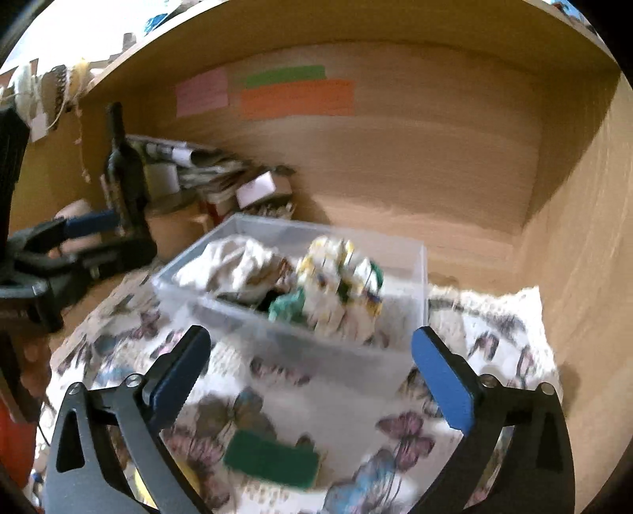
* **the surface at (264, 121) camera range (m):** 0.382
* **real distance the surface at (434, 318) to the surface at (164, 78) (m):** 0.640
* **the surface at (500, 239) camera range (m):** 0.336
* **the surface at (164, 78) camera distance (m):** 0.331
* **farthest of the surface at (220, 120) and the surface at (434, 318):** surface at (220, 120)
